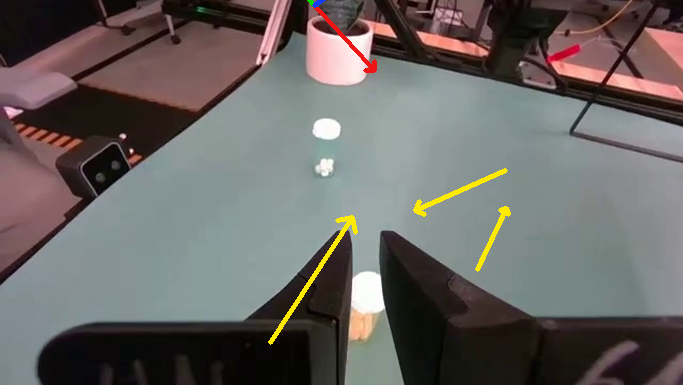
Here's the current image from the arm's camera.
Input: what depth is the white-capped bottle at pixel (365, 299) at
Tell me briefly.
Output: Roughly 216 mm from the viewpoint.
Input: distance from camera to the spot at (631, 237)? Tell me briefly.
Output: 355 mm or so.
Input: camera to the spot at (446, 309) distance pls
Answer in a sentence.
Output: That's 62 mm.
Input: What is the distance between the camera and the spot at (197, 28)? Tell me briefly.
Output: Roughly 2727 mm from the viewpoint.
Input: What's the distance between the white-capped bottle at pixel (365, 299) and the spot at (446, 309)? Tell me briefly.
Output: Just about 161 mm.
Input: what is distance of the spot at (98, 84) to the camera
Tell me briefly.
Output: Estimated at 2066 mm.
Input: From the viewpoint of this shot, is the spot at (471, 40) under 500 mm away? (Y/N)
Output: N
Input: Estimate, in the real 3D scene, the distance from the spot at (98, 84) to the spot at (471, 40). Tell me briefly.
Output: About 2236 mm.
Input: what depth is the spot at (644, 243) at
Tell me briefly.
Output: 349 mm.
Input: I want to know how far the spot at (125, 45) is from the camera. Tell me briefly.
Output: Roughly 2448 mm from the viewpoint.
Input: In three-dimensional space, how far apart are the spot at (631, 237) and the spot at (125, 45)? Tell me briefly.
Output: About 2972 mm apart.
